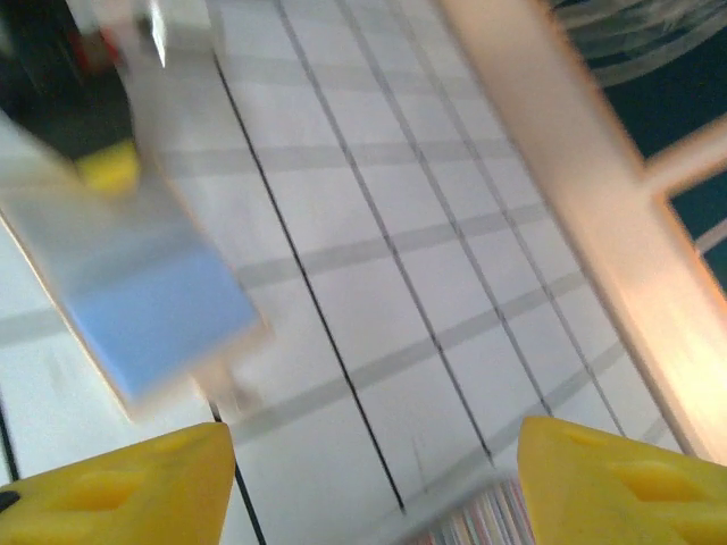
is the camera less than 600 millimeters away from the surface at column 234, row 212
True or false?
true
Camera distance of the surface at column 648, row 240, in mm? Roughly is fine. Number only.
557
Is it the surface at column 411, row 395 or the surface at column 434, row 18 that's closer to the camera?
surface at column 411, row 395
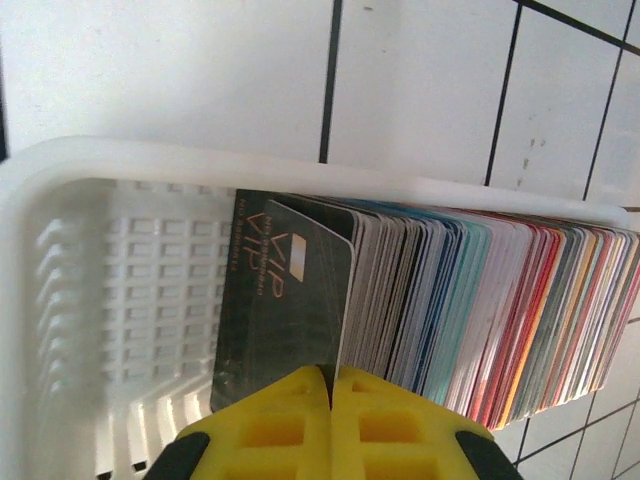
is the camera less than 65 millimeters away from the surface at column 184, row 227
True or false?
false
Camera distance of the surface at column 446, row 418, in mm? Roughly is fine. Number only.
66
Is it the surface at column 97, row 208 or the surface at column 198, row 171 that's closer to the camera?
surface at column 198, row 171
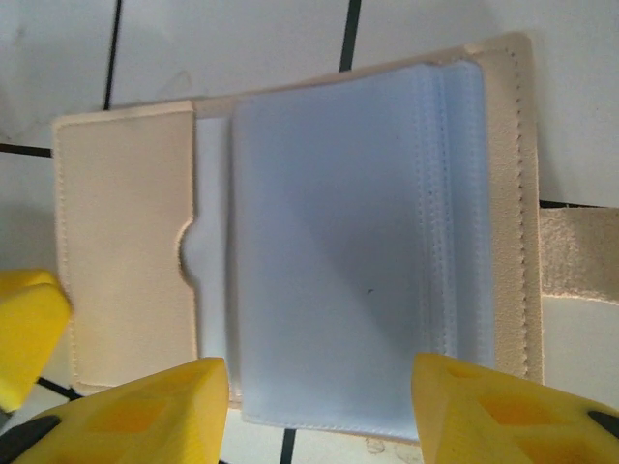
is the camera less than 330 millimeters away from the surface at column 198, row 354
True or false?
true
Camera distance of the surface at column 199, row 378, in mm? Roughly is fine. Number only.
78
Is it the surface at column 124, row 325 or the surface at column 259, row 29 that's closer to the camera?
surface at column 259, row 29
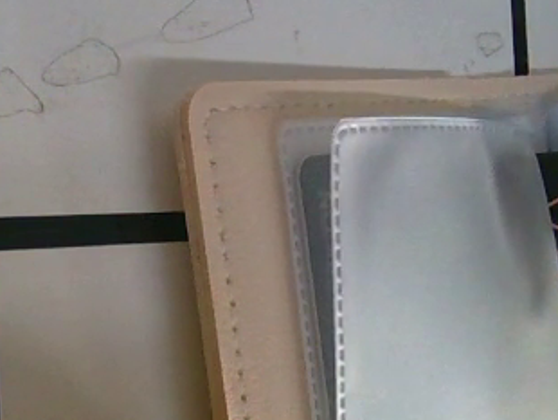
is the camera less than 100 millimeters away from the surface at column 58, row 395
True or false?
true
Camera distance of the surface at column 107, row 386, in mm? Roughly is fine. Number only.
87
